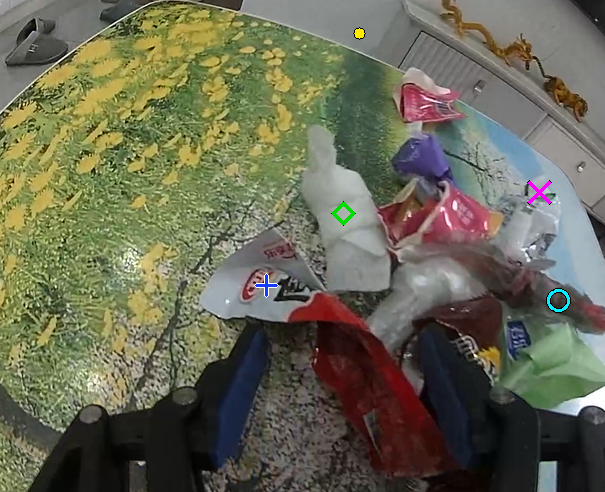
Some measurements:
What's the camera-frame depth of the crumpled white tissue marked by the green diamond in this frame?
155 millimeters.
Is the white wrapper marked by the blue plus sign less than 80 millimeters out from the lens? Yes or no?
No.
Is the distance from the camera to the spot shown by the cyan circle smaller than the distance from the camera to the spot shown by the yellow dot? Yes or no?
Yes.
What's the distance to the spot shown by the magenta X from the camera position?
198 millimeters.
